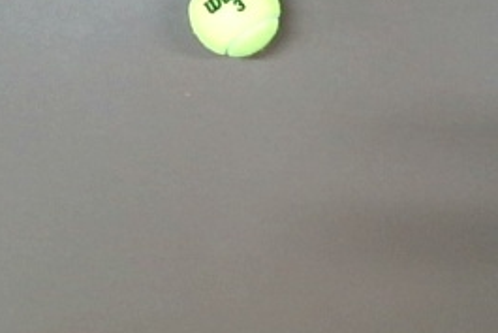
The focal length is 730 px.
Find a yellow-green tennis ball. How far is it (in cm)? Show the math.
Position in the image: (233, 6)
Opposite edges: (188, 11), (279, 11)
Size in pixels = 279 - 188 = 91 px
Actual size ~ 6.7 cm
Distance = focal length * actual size / size in pixels = 730 * 6.7 / 91 = 53.7 cm
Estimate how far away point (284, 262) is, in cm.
62.1
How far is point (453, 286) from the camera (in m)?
0.621
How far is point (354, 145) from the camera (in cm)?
60.7
